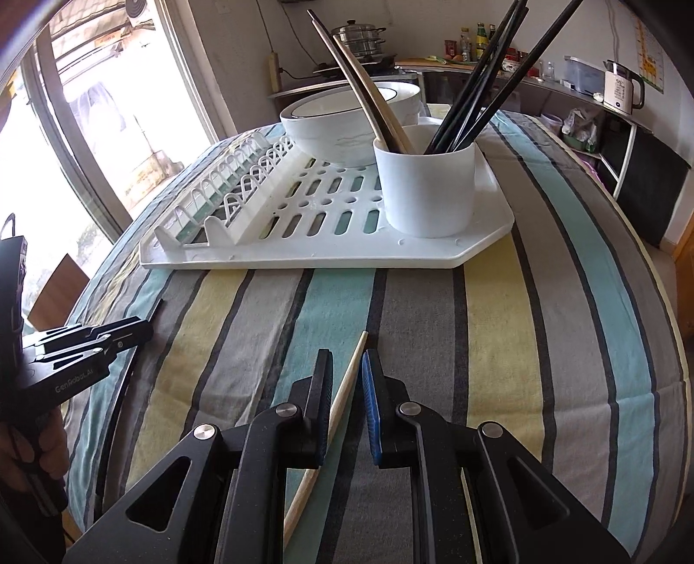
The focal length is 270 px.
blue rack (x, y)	not visible
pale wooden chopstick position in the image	347,382
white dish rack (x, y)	303,256
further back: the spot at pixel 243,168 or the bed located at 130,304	no bed in this image
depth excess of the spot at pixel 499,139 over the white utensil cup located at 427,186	137 mm
